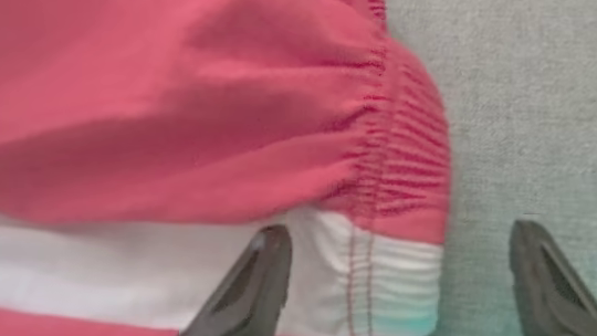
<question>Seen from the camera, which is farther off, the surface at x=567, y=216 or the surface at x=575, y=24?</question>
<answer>surface at x=575, y=24</answer>
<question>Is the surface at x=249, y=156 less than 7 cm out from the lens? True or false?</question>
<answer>false</answer>
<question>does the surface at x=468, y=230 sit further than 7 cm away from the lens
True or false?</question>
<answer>true</answer>
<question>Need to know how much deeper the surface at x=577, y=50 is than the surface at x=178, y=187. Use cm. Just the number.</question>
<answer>4.4</answer>
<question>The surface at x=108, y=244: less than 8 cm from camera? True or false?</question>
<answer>false</answer>
